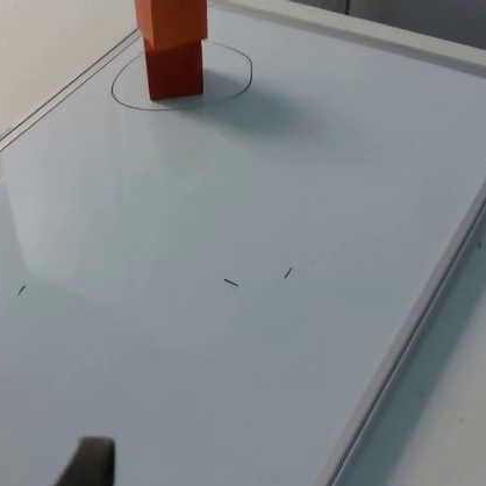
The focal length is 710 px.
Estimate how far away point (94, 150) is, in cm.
61.1
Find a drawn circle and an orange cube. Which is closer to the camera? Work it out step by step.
Drawn circle: pixel (227, 66), depth ≈ 68.2 cm
Orange cube: pixel (170, 23), depth ≈ 59.2 cm
Compare the depths: 59.2 < 68.2
Closer to the camera: orange cube
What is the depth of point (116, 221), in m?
0.551
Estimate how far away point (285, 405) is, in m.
0.432
